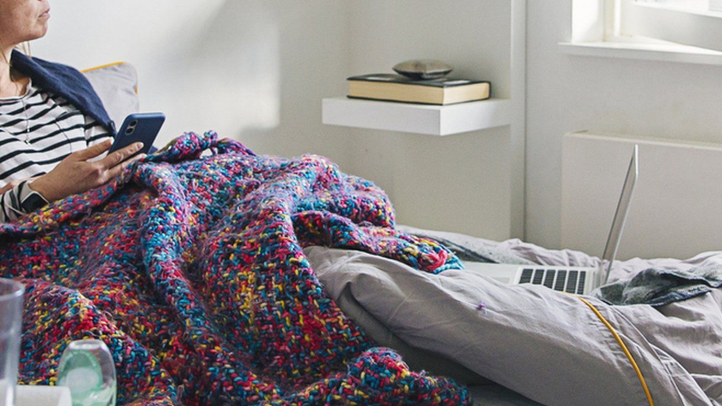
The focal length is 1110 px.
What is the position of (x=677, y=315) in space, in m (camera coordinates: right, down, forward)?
(0.46, 0.16, 1.61)

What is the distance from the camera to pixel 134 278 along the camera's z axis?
5.05 feet

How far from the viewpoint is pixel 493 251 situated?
7.01ft

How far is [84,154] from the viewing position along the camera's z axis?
6.17 feet

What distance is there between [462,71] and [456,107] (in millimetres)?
257

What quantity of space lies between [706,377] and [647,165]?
3.44ft

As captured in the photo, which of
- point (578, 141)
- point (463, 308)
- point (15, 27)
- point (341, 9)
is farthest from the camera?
point (341, 9)

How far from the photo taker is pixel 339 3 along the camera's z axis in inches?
124

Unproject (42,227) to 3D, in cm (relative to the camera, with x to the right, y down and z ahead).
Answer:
(-49, 4, 170)

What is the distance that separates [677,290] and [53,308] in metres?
0.90

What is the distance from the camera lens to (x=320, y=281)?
4.76 feet

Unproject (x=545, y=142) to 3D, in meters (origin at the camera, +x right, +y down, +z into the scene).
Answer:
(0.47, -0.15, 2.82)

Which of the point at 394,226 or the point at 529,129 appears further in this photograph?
the point at 529,129

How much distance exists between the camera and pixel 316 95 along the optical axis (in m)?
3.12

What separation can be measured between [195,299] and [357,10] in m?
1.83

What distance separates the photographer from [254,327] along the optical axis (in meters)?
1.42

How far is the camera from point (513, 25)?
9.10 ft

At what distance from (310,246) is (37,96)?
0.91 metres

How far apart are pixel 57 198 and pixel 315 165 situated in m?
0.46

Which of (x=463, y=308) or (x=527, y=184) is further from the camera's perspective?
(x=527, y=184)

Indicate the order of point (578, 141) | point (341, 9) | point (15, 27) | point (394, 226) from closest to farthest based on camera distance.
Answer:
point (394, 226) < point (15, 27) < point (578, 141) < point (341, 9)

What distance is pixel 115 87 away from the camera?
2436 millimetres
